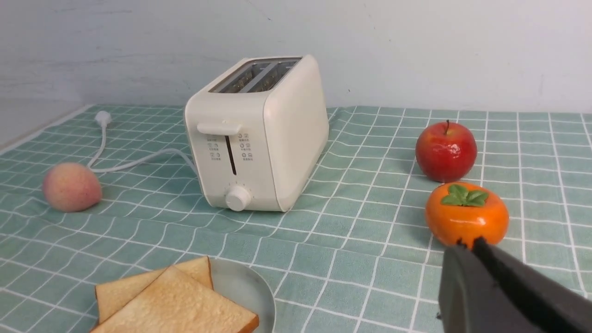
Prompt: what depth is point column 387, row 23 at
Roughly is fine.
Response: 77cm.

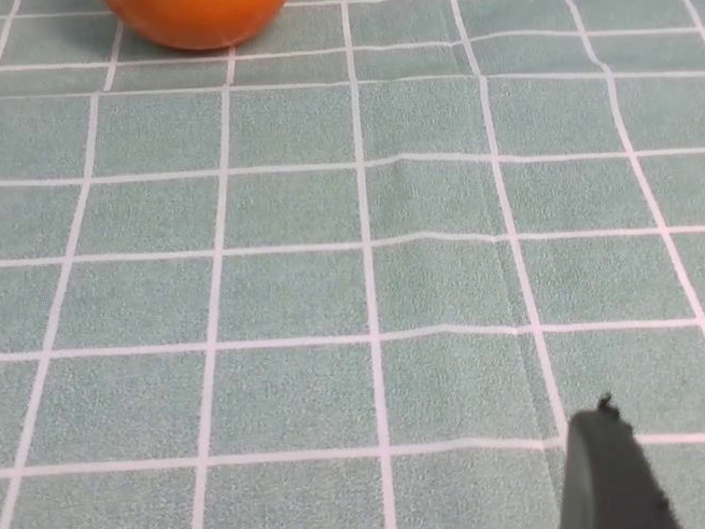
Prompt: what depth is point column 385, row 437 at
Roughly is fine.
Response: 26cm.

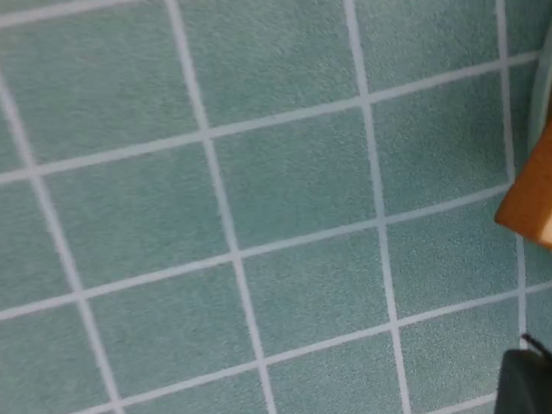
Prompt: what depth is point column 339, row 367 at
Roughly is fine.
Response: 23cm.

